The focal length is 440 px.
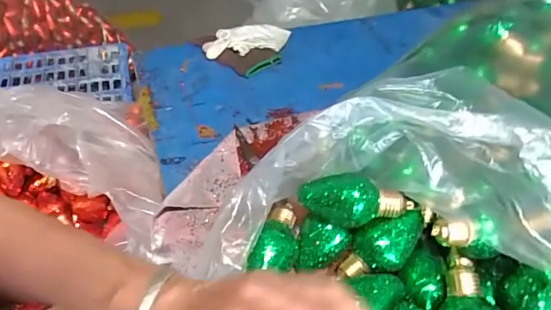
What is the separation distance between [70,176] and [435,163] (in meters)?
0.523

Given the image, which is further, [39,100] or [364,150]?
[39,100]

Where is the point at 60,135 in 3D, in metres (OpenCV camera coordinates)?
(-0.355, -0.032, 0.673)

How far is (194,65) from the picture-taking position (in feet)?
2.292

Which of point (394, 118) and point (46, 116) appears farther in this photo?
point (46, 116)

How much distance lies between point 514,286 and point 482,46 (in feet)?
0.967

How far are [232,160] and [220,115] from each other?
0.309 ft

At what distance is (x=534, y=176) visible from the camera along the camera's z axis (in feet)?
1.175

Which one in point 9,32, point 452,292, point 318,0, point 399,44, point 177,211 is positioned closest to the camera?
point 452,292

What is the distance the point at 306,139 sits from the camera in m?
0.421

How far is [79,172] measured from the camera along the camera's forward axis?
656 millimetres

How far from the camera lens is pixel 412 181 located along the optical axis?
1.473 feet

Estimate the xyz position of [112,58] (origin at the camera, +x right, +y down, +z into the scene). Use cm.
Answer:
(-44.1, -26.0, 112.0)

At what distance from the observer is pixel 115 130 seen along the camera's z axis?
2.186 feet

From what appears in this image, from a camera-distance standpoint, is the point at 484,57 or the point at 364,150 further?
the point at 484,57

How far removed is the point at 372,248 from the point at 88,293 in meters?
0.278

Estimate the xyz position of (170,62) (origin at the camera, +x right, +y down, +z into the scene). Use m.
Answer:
(-0.174, -0.151, 0.695)

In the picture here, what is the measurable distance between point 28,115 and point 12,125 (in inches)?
1.71

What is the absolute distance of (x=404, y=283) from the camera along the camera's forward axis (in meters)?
0.438

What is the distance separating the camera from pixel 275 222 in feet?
1.494

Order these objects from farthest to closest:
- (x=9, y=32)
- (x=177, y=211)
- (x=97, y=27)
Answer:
(x=97, y=27), (x=9, y=32), (x=177, y=211)

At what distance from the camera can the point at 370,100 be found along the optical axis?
1.344 ft

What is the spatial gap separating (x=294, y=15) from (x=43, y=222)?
2.723 ft
